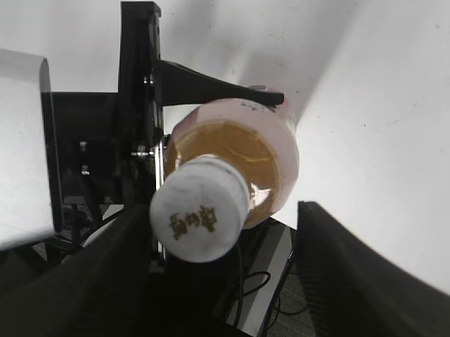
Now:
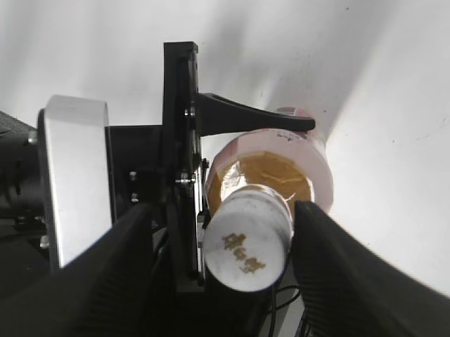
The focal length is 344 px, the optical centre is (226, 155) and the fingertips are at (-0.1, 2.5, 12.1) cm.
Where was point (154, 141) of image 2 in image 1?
[108, 110]
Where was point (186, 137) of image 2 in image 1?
[144, 106]
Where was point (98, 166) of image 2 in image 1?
[32, 127]
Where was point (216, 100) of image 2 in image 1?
[177, 67]
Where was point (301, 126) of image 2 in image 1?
[268, 99]
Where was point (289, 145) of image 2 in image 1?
[253, 115]
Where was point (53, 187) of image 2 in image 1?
out of view
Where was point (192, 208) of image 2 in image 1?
[153, 185]
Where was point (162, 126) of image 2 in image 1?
[118, 94]
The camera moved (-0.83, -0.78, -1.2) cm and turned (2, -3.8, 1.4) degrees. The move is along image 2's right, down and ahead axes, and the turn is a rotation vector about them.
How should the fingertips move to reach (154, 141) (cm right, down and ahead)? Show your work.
Match in image 1: (108, 110)
Lens distortion: small
Corrected for the turn = (108, 110) rotated by (-2, 3.8, -1.4) degrees = (132, 125)
Shift in x = 132 - 154 = -22 px
Pixels from centre = 132 - 226 = -94 px
Depth = (focal length * move right - pixels from centre * move ahead) / shift = (344 * (-0.83) - (-94) * (-1.2)) / (-22) = (-285.52 - 112.8) / (-22) = -398.32 / (-22) = 18.1 cm
Right of the camera = (x - centre x) * depth / focal length = (154 - 226) * 18.1 / 344 = -3.8 cm
Down from the camera = (y - centre y) * depth / focal length = (141 - 155) * 18.1 / 344 = -0.7 cm
From the fingertips = (right, down, depth) - fingertips = (-3.8, -0.7, 18.1) - (-0.1, 2.5, 12.1) = (-3.7, -3.2, 6.0) cm
If I closed now, would that point be between the fingertips? no
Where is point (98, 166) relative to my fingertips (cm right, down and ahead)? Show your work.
Match in image 1: (32, 127)
Lens distortion: small
Corrected for the turn = (32, 127) rotated by (-2, 3.8, -1.4) degrees = (61, 144)
Shift in x = 61 - 98 = -37 px
Pixels from centre = 61 - 226 = -165 px
Depth = (focal length * move right - pixels from centre * move ahead) / shift = (344 * (-0.83) - (-165) * (-1.2)) / (-37) = (-285.52 - 198) / (-37) = -483.52 / (-37) = 13.1 cm
Right of the camera = (x - centre x) * depth / focal length = (98 - 226) * 13.1 / 344 = -4.9 cm
Down from the camera = (y - centre y) * depth / focal length = (166 - 155) * 13.1 / 344 = 0.4 cm
From the fingertips = (right, down, depth) - fingertips = (-4.9, 0.4, 13.1) - (-0.1, 2.5, 12.1) = (-4.8, -2.1, 1.0) cm
If I closed now, would that point be between the fingertips? no
